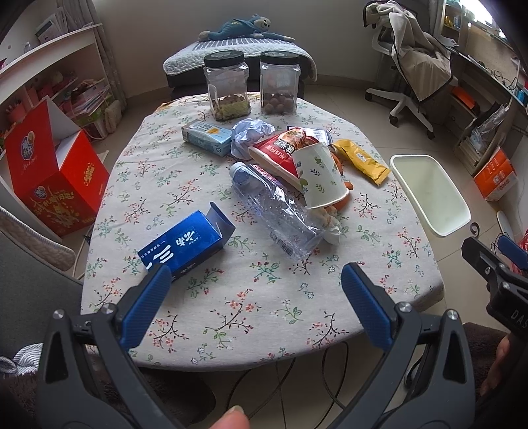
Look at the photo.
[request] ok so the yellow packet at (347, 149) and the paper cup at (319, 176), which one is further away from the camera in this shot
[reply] As for the yellow packet at (347, 149) and the paper cup at (319, 176), the farther away is the yellow packet.
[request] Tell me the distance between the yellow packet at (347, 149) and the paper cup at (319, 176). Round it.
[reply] In the real scene, the yellow packet at (347, 149) and the paper cup at (319, 176) are separated by 18 centimeters, point to point.
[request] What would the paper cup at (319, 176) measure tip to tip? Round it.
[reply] The object referred to as the paper cup at (319, 176) is roughly 8 centimeters long.
